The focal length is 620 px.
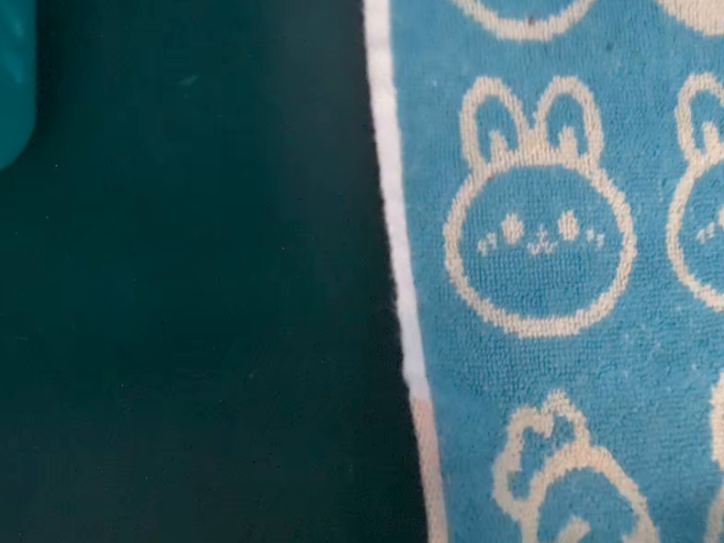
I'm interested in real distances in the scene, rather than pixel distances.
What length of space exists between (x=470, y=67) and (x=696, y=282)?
0.081 metres

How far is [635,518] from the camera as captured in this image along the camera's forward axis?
139 millimetres

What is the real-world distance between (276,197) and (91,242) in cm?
4.7

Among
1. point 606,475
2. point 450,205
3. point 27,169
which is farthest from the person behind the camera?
point 27,169

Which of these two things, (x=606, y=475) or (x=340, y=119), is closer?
(x=606, y=475)

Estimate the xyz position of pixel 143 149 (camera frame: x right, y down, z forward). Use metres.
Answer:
(-0.053, -0.028, 0.183)

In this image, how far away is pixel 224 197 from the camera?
17.7cm

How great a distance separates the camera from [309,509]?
0.157 metres

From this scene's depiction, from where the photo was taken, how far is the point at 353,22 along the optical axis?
183 millimetres

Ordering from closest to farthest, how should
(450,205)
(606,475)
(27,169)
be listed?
(606,475)
(450,205)
(27,169)

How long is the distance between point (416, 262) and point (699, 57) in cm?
9.6

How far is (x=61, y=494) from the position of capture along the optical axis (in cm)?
16.5

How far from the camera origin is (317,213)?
0.567 feet

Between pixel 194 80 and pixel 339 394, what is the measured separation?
0.088 metres

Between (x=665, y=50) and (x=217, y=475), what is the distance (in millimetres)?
159

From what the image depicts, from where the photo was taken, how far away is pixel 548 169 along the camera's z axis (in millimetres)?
161

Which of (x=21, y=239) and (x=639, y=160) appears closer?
(x=639, y=160)

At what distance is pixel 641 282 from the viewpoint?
150 mm

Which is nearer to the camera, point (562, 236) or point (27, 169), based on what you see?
point (562, 236)

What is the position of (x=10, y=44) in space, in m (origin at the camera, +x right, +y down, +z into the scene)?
(-0.073, -0.045, 0.164)

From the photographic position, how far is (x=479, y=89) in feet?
0.554

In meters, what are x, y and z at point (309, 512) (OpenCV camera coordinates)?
(-0.012, 0.057, 0.156)

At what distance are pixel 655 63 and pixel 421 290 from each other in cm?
8.8
